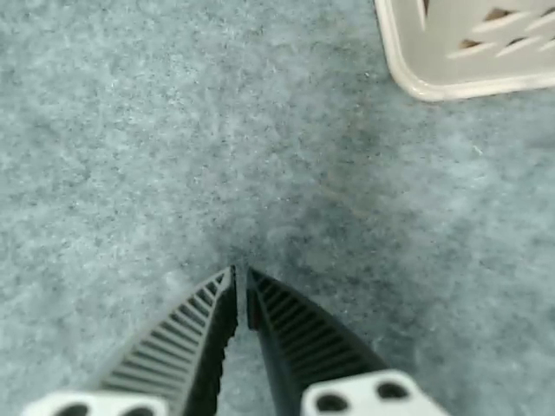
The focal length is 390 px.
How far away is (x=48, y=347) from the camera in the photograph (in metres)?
0.138

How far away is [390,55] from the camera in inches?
5.81

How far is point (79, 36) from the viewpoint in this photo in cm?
15.6

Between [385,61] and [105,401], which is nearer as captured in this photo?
[105,401]

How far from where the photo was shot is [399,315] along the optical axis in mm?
134

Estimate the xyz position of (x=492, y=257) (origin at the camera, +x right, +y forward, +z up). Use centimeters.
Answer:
(7.5, 13.5, -1.6)

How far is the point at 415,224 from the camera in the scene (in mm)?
139

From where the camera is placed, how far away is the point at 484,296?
0.438ft

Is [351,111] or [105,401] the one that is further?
[351,111]

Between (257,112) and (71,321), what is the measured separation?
0.101m

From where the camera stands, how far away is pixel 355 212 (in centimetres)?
14.0

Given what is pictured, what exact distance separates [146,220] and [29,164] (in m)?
0.051

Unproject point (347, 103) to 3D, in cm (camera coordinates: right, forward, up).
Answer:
(2.7, 14.7, 4.0)

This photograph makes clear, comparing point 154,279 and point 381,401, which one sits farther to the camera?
point 154,279

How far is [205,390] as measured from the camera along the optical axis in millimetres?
87

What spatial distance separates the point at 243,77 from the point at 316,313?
0.308 ft

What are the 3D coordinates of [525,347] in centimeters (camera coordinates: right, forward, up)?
(8.3, 13.0, -4.6)

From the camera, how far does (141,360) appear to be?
8.7 cm

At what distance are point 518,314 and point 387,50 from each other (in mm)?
104

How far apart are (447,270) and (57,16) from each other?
0.581 ft

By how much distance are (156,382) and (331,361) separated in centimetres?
3.7
